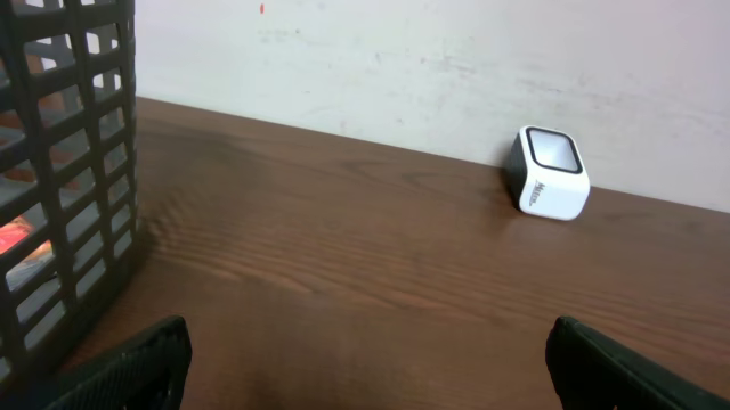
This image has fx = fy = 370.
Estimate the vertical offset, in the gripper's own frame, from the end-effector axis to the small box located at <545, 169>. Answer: Down: 9.0 centimeters
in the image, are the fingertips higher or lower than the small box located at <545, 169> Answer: Lower
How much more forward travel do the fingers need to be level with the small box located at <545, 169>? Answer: 36.5 centimeters
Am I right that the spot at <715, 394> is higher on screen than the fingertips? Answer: No
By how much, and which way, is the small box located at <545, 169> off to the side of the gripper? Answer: Right: 22.3 centimeters
